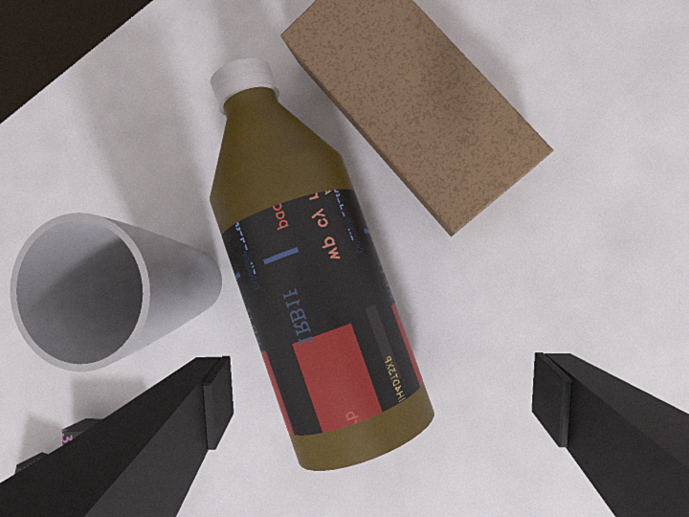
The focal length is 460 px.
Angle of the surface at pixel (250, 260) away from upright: 63 deg
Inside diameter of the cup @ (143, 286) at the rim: 6 cm
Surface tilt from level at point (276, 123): 44 deg
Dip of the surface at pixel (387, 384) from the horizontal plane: 40 deg
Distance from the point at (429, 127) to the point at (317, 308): 9 cm
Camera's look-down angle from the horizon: 80 deg
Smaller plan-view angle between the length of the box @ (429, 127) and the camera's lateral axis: 50 deg
